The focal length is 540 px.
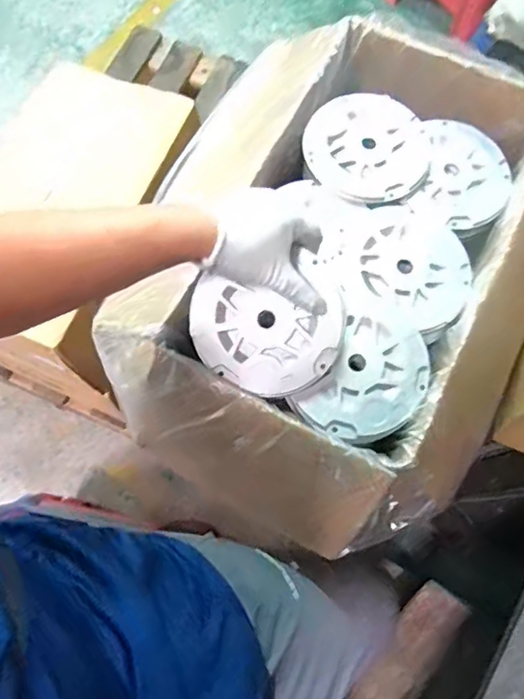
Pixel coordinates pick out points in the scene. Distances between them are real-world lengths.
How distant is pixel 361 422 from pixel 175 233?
0.239 metres

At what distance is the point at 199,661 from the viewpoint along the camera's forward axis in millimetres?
443

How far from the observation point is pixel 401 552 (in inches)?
40.85

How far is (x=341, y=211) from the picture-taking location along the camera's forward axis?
0.572 m

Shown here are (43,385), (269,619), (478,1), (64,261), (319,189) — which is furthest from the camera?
(478,1)

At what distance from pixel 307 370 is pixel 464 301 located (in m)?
0.182

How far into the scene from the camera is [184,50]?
55.67 inches

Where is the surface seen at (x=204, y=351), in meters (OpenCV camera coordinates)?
(-0.053, 0.002, 0.498)

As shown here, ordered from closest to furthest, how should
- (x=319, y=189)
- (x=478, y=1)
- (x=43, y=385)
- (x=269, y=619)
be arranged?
1. (x=269, y=619)
2. (x=319, y=189)
3. (x=43, y=385)
4. (x=478, y=1)

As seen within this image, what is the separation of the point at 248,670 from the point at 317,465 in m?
0.189

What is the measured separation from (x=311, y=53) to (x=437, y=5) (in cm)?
129.5

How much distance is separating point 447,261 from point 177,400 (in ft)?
1.008

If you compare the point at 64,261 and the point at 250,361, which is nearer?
the point at 64,261

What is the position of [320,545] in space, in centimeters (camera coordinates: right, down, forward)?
(5.7, 18.9, 52.6)

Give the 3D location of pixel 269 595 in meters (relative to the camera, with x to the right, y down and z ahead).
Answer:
(0.007, 0.226, 0.500)

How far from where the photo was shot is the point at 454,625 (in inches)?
30.80

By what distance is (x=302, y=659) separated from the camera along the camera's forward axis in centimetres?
51.6

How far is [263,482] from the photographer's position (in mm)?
508

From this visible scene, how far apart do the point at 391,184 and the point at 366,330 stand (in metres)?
0.172

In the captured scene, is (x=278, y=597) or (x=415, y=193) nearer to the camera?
(x=278, y=597)

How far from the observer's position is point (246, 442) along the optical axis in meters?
0.488

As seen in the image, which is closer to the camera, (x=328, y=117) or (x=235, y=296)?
(x=235, y=296)

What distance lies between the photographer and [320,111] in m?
0.598
